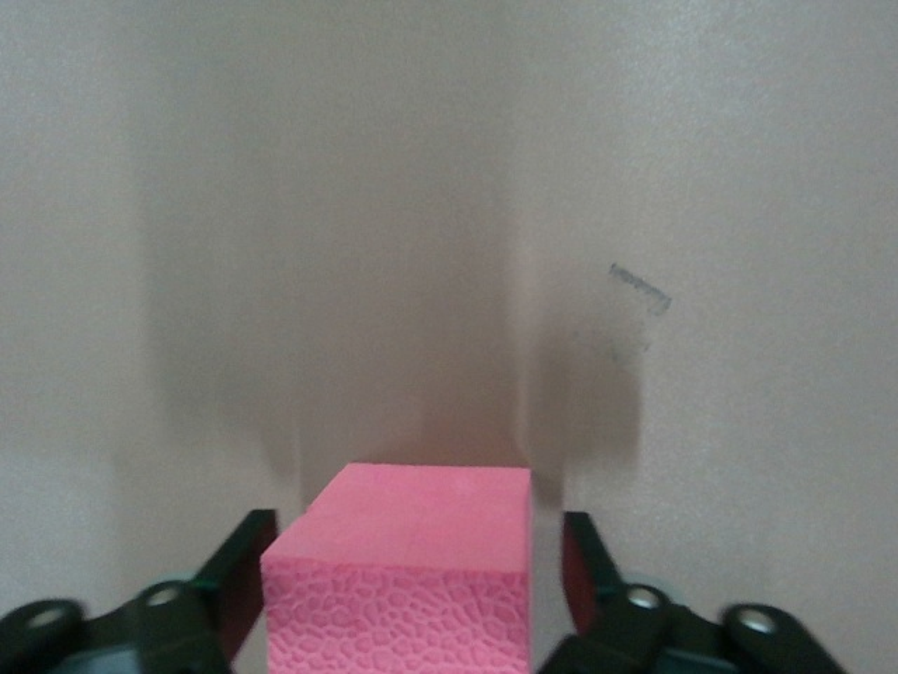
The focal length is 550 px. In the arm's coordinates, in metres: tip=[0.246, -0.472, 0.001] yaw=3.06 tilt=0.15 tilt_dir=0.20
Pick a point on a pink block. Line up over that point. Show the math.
Pink block: at (400, 575)
Where the gripper would land: (419, 548)
Error right in the picture: about 0.008 m (measured in the arm's xy plane; from this camera angle, the point appears left of the landing spot)
Error up in the picture: about 0.023 m (measured in the arm's xy plane; from this camera angle, the point appears below the landing spot)
Picture right, in the arm's axes = (cos(yaw), sin(yaw)) = (cos(3.06), sin(3.06)) = (-0.997, 0.082)
Picture up, in the arm's axes = (-sin(yaw), cos(yaw)) = (-0.082, -0.997)
Move = error right * picture right + error up * picture up = 0.008 * (-0.997, 0.082) + 0.023 * (-0.082, -0.997) = (-0.010, -0.022) m
Target = tip + move = (0.246, -0.472) + (-0.010, -0.022) = (0.236, -0.494) m
Length of the move = sqrt((-0.010)^2 + (-0.022)^2) = 0.024 m
Lined up before the move (within 0.02 m)? 0.024 >= 0.02, so no
